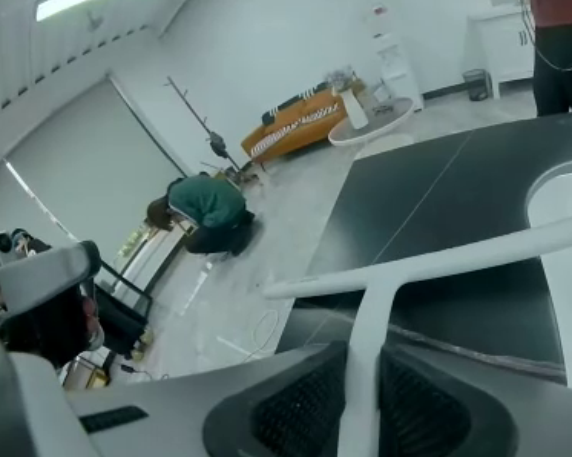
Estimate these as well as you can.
(1) Distance of the point at <493, 31> from the lens? Use m. Roughly is fine.
Solution: ~1.0 m
(2) Give me the range from the camera to the point at <281, 210>. Use m. Roughly is fine.
Solution: ~2.3 m
(3) Taking 1 m as the threshold, is the point at <287, 111> beyond it from the camera? (yes/no)
Solution: yes
(4) Figure out whether the point at <198, 105> or the point at <342, 72> is nearer the camera.
Solution: the point at <342, 72>
(5) Checking: how far is the point at <278, 86> from my camera right now? Use m. Roughly is fine.
Solution: ~3.0 m
(6) Checking: how far is the point at <342, 72> from the point at <278, 86>? Use m. Roughly is fine.
Solution: ~2.3 m
(7) How far does the camera sit from the point at <295, 169>? Use m. Roughly is fine.
Solution: ~2.8 m
